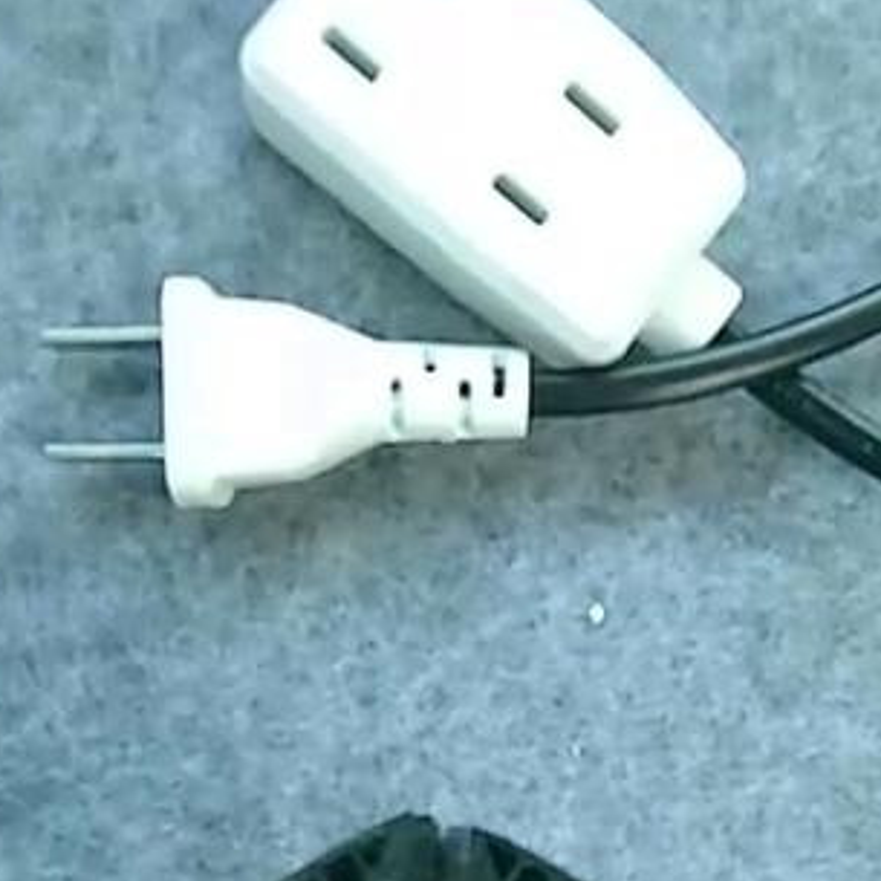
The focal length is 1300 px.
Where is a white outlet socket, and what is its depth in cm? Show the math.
Pixel: (489, 134)
Endpoints: (416, 261), (614, 24)
Span in the image = sqrt((614 - 416)^2 + (261 - 24)^2) = 309 px
Actual span: about 3.2 cm
Distance = focal length * actual span / span in the image = 1300 * 3.2 / 309 = 13.5 cm
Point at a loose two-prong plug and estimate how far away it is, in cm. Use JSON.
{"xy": [275, 405], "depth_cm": 13.8}
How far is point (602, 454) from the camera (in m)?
0.16
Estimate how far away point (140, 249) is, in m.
0.15
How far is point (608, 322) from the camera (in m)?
0.14
